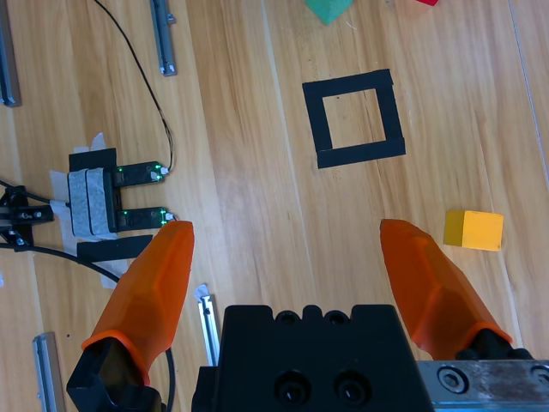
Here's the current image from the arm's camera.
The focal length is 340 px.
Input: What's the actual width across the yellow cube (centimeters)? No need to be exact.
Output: I'd put it at 4 cm.
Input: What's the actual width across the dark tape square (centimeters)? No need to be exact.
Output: I'd put it at 10 cm.
